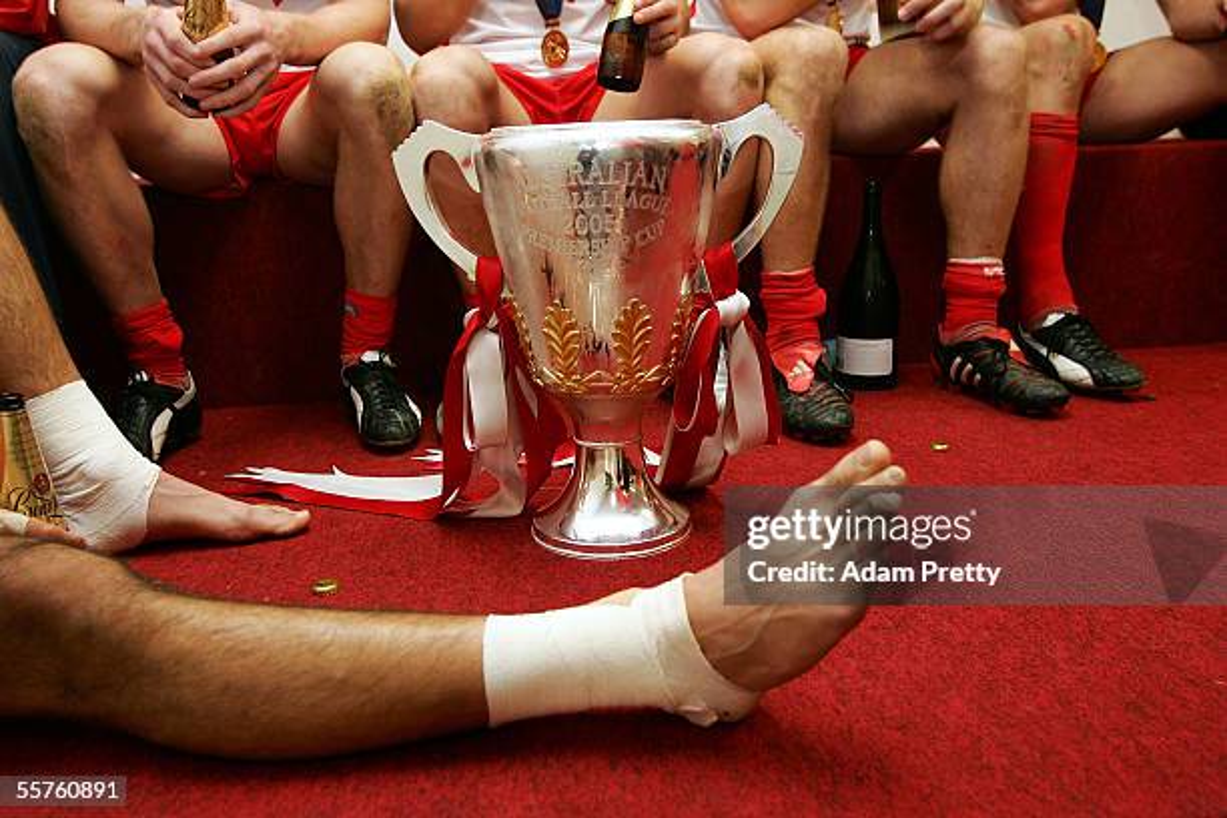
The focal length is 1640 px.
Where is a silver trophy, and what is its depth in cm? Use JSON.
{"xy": [602, 283], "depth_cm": 165.9}
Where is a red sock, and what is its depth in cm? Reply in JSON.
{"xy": [1045, 217], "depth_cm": 247.0}
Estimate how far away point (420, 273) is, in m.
2.470
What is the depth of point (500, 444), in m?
1.801
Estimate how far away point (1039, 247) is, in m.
2.483
